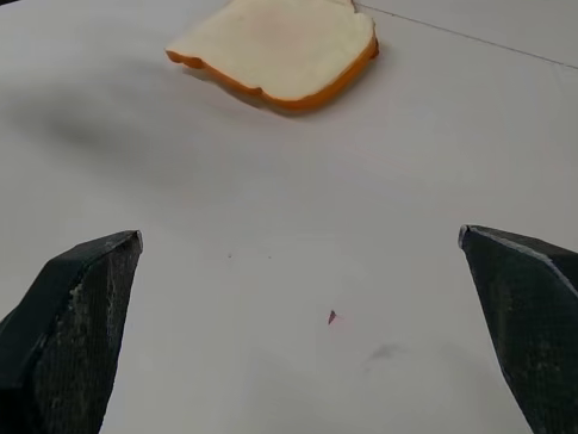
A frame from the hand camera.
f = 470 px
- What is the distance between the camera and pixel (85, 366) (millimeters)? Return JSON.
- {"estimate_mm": 70}
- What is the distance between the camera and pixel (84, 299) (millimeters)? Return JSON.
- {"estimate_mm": 70}
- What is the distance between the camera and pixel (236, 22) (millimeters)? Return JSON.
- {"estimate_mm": 382}
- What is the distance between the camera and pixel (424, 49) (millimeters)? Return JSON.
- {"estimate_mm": 339}
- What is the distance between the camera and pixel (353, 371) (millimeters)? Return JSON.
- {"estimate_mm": 191}
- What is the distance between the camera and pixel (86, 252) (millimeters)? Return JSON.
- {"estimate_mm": 81}
